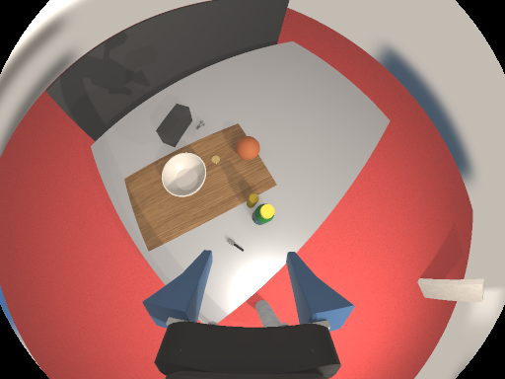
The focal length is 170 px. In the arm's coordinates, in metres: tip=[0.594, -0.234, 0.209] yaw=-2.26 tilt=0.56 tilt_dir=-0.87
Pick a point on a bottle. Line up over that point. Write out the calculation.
Bottle: at (263, 214)
Spot straight below the gripper: (236, 244)
Gap right in the image: about 0.051 m
Gap up in the image: about 0.067 m
Image right, in the arm's axes = (cos(yaw), sin(yaw)) = (cos(-2.26), sin(-2.26)) = (-0.636, -0.772)
Image up, in the arm's axes = (-sin(yaw), cos(yaw)) = (0.772, -0.636)
Move = gap right * image right + gap up * image up = 0.051 * (-0.636, -0.772) + 0.067 * (0.772, -0.636) = (0.019, -0.082) m
Target = tip + move = (0.594, -0.234) + (0.019, -0.082) = (0.613, -0.316) m
Distance to move = sqrt(0.019^2 + (-0.082)^2) = 0.084 m
Lined up already (within 0.02 m)? 0.084 >= 0.02, so no
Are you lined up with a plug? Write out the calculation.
Plug: at (233, 243)
Spot straight below the gripper: (236, 244)
Gap right in the image: about -0.010 m
Gap up in the image: about 0.004 m
Image right, in the arm's axes = (cos(yaw), sin(yaw)) = (cos(-2.26), sin(-2.26)) = (-0.636, -0.772)
Image up, in the arm's axes = (-sin(yaw), cos(yaw)) = (0.772, -0.636)
Move = gap right * image right + gap up * image up = -0.010 * (-0.636, -0.772) + 0.004 * (0.772, -0.636) = (0.009, 0.005) m
Target = tip + move = (0.594, -0.234) + (0.009, 0.005) = (0.603, -0.229) m
Distance to move = sqrt(0.009^2 + 0.005^2) = 0.010 m
Lined up (within 0.02 m)? 0.010 < 0.02, so yes
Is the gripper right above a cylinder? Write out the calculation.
Cylinder: at (252, 200)
Spot straight below the gripper: (236, 244)
Gap right in the image: about 0.031 m
Gap up in the image: about 0.102 m
Image right, in the arm's axes = (cos(yaw), sin(yaw)) = (cos(-2.26), sin(-2.26)) = (-0.636, -0.772)
Image up, in the arm's axes = (-sin(yaw), cos(yaw)) = (0.772, -0.636)
Move = gap right * image right + gap up * image up = 0.031 * (-0.636, -0.772) + 0.102 * (0.772, -0.636) = (0.059, -0.089) m
Target = tip + move = (0.594, -0.234) + (0.059, -0.089) = (0.653, -0.323) m
Distance to move = sqrt(0.059^2 + (-0.089)^2) = 0.107 m
Lined up (within 0.02 m)? 0.107 >= 0.02, so no
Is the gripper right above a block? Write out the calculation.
Block: at (175, 124)
Spot straight below the gripper: (236, 244)
Gap right in the image: about -0.192 m
Gap up in the image: about 0.305 m
Image right, in the arm's axes = (cos(yaw), sin(yaw)) = (cos(-2.26), sin(-2.26)) = (-0.636, -0.772)
Image up, in the arm's axes = (-sin(yaw), cos(yaw)) = (0.772, -0.636)
Move = gap right * image right + gap up * image up = -0.192 * (-0.636, -0.772) + 0.305 * (0.772, -0.636) = (0.358, -0.046) m
Target = tip + move = (0.594, -0.234) + (0.358, -0.046) = (0.952, -0.280) m
Distance to move = sqrt(0.358^2 + (-0.046)^2) = 0.361 m
Lined up (within 0.02 m)? 0.361 >= 0.02, so no
